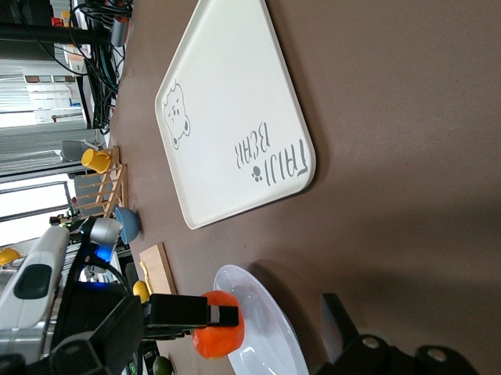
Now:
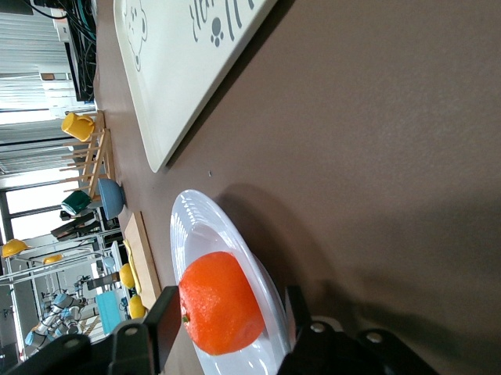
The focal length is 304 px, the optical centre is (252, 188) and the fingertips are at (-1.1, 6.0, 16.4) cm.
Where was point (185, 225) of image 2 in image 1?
[226, 287]
